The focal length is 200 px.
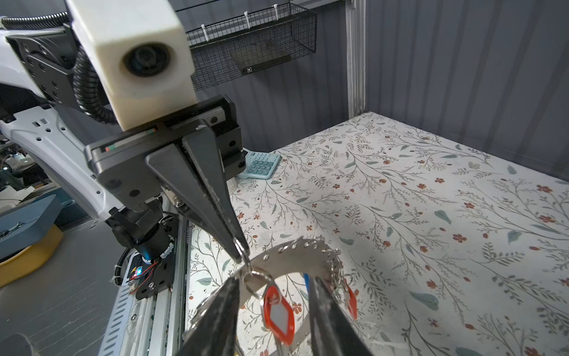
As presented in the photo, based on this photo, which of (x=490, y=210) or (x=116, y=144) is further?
(x=490, y=210)

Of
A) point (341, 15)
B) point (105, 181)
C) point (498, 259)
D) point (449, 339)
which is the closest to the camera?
point (105, 181)

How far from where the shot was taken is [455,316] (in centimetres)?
25.5

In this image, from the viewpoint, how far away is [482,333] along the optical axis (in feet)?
0.781

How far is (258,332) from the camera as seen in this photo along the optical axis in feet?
0.968

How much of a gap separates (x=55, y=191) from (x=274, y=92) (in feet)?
2.738

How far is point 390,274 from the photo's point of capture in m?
0.311

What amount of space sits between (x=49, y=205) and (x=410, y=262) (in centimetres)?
90.9

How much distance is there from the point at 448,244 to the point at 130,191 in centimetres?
43.8

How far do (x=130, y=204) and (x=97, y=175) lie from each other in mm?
41

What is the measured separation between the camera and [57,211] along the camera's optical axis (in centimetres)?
60.2

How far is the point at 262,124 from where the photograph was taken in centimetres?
73.9

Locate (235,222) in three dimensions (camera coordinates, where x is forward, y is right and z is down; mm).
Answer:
(121, -23, 28)

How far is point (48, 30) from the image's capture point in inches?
7.21

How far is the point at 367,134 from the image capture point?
65.1 centimetres

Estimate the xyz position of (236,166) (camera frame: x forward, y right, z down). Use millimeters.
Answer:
(186, -35, -6)

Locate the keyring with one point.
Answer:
[292,256]

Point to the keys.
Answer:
(278, 314)

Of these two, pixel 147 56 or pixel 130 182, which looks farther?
pixel 130 182
